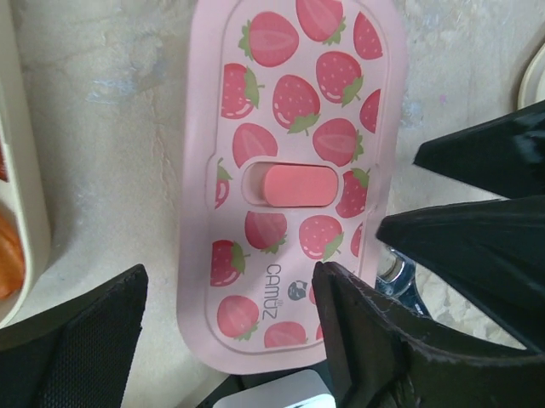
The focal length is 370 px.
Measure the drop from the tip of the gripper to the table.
About 68 mm

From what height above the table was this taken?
About 205 mm

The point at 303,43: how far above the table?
About 50 mm

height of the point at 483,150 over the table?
About 62 mm

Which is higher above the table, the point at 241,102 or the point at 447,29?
The point at 241,102

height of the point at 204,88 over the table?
About 51 mm

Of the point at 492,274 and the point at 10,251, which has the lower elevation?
The point at 10,251

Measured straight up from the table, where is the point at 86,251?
About 0 mm

